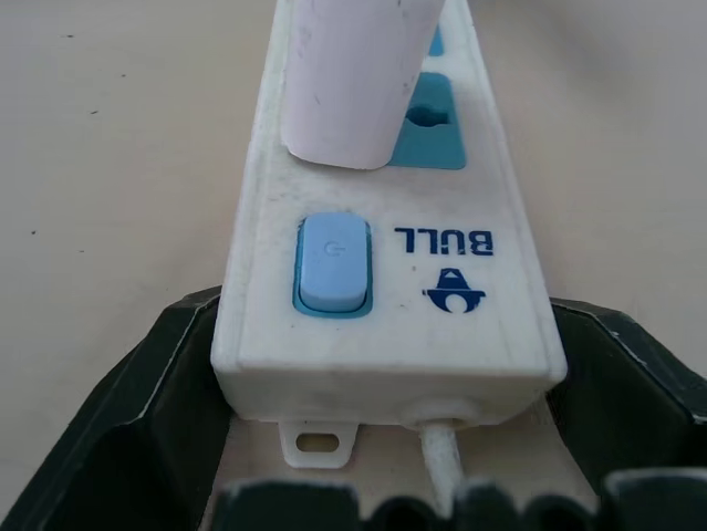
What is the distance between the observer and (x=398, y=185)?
8.4 cm

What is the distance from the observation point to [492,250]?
77mm

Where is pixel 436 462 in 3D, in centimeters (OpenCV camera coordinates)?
(1.4, 3.3, 7.4)

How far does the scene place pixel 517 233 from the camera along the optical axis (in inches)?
3.14

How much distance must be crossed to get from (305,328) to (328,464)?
36mm

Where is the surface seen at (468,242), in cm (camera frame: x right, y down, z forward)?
(2.0, -0.4, 7.8)

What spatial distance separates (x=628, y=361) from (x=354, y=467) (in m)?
0.056

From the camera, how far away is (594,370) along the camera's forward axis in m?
0.074

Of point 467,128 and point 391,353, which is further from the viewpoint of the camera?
point 467,128

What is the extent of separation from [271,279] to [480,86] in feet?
0.232

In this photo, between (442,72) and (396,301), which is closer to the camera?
(396,301)

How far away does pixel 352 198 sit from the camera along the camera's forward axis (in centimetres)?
8.1

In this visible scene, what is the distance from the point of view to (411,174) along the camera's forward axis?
0.281ft

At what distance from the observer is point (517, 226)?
0.265 ft

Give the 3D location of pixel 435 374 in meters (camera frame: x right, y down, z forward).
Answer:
(0.012, 0.016, 0.065)

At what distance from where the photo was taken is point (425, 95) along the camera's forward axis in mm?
99

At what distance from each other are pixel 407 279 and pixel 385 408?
0.074 feet

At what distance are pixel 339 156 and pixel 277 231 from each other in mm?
19

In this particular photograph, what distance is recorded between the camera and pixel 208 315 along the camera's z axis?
0.253 feet

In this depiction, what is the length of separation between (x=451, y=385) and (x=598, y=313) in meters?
0.030

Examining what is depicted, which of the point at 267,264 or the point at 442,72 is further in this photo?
the point at 442,72
